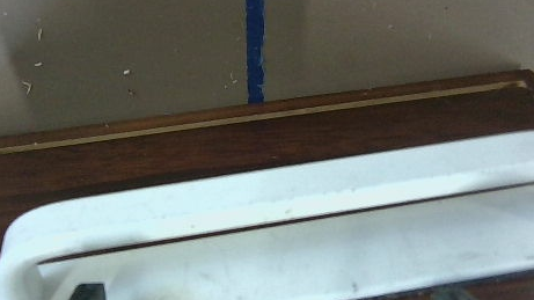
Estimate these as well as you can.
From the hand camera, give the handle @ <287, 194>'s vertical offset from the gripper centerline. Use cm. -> up: 2.8 cm
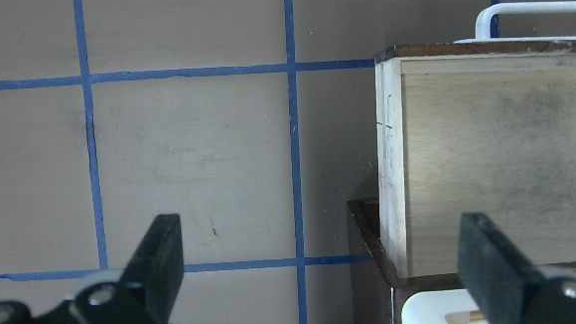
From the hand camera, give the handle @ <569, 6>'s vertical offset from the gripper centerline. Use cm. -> up: 7.2 cm
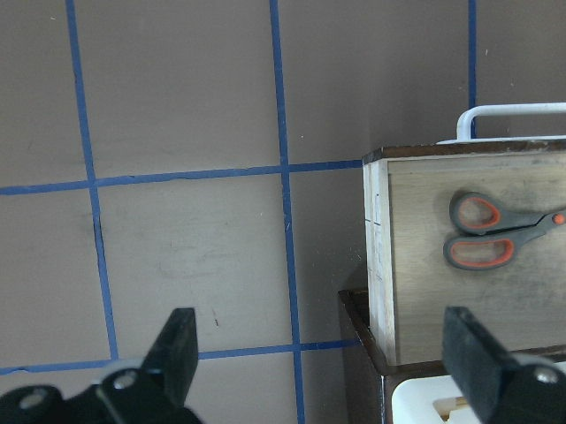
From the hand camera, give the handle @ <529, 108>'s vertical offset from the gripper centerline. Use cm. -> up: 8.5 cm
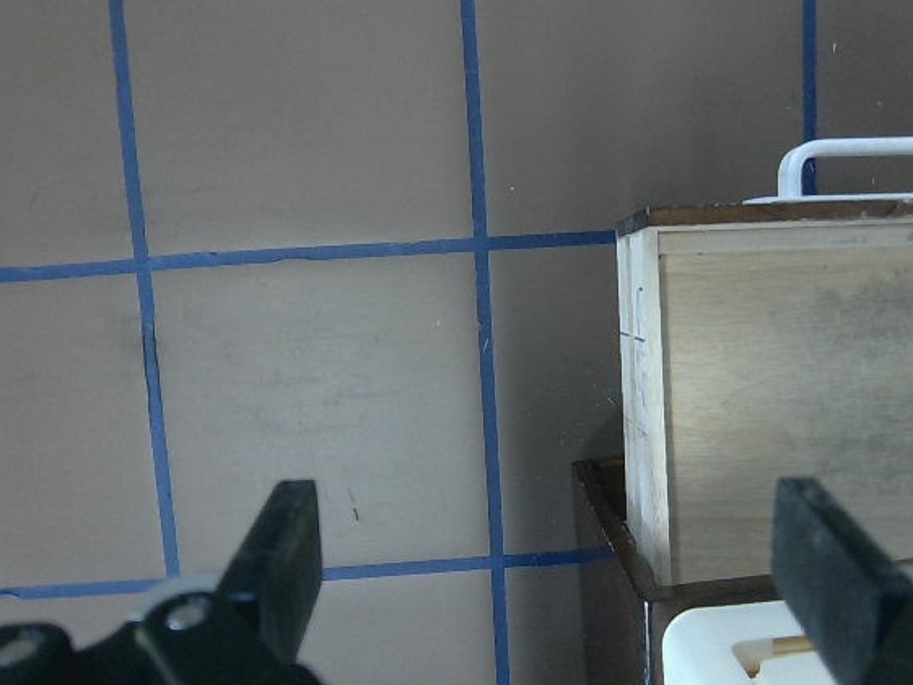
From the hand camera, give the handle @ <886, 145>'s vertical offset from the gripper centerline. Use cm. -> up: 6.9 cm
